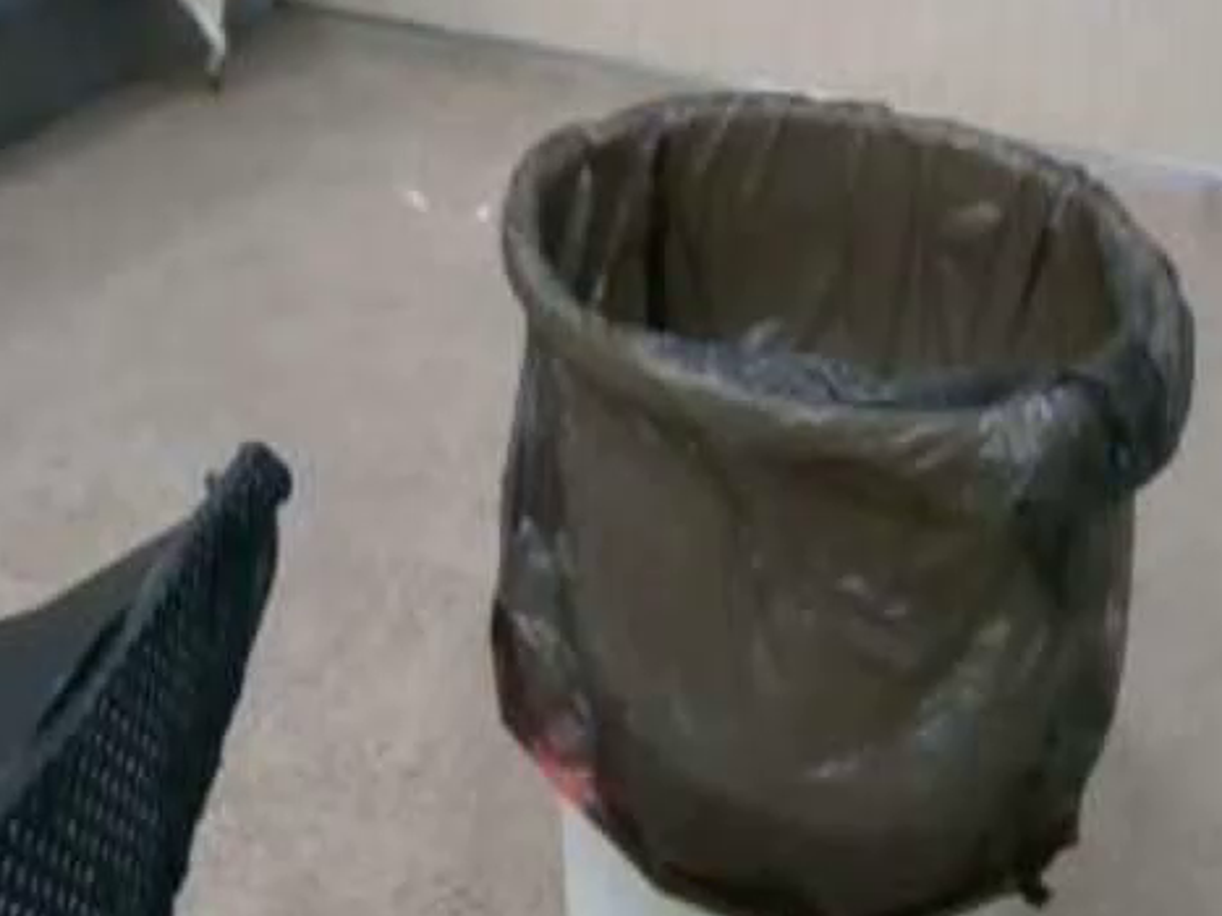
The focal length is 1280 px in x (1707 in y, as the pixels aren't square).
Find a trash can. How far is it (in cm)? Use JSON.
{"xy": [741, 655], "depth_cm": 40.9}
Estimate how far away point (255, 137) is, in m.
1.246
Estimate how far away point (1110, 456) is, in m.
0.379
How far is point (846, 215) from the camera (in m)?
0.576
